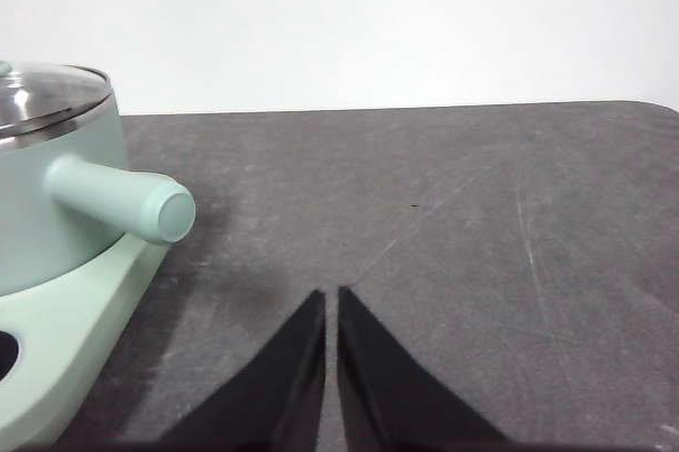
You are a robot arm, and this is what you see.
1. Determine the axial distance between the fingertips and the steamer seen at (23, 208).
14.3 cm
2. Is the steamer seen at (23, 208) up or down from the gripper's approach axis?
down
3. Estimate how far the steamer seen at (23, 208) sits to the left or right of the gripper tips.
16.3 cm left
